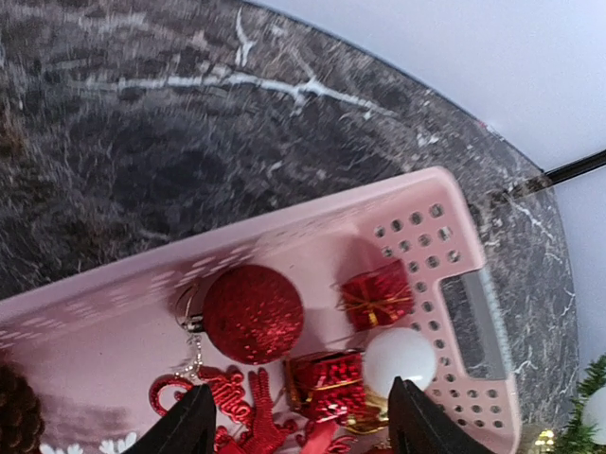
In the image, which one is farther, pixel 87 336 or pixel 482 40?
pixel 482 40

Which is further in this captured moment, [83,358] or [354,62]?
[354,62]

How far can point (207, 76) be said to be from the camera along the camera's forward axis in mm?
208

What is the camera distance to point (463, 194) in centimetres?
34.2

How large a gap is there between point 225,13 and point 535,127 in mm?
596

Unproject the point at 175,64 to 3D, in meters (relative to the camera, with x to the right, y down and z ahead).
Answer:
(-0.083, -0.114, 0.197)

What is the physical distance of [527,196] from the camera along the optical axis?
0.486 metres

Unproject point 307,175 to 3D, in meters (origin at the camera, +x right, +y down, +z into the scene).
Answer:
(0.009, -0.037, 0.228)

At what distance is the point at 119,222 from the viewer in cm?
15.6

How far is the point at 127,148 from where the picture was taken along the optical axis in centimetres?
16.7

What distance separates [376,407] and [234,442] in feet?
0.295

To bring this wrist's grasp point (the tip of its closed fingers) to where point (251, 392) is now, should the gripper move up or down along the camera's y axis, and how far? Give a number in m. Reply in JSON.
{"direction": "down", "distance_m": 0.037}

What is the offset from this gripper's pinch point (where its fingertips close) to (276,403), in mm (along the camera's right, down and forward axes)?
(-13, 45, 73)

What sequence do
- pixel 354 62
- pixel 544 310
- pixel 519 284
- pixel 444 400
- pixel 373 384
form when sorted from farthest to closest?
pixel 544 310 → pixel 519 284 → pixel 354 62 → pixel 444 400 → pixel 373 384

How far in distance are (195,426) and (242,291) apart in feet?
0.255

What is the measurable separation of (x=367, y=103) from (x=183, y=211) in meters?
0.207

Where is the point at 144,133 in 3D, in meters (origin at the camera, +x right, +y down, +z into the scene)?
(-0.090, -0.056, 0.174)

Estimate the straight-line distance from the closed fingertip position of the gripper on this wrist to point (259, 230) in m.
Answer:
0.056

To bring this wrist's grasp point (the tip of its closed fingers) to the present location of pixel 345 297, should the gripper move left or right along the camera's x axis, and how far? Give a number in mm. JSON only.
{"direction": "right", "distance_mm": 30}

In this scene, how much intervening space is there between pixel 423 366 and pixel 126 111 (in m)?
0.240

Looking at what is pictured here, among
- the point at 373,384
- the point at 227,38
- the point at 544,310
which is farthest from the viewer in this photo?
the point at 544,310

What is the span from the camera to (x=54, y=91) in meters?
0.149

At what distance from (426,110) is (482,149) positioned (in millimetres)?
136

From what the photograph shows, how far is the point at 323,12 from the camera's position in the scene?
11.69 inches

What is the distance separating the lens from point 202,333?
15.7 cm

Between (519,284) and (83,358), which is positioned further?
(519,284)

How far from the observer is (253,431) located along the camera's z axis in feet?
0.497
